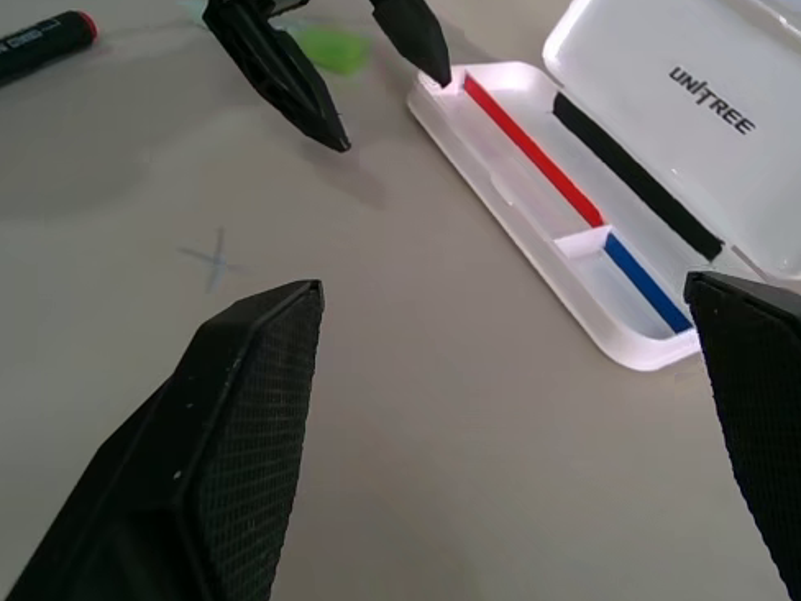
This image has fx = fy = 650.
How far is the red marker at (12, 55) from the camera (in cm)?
30.2
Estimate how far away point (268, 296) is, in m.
0.09
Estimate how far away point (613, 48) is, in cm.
37.5
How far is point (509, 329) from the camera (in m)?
0.26
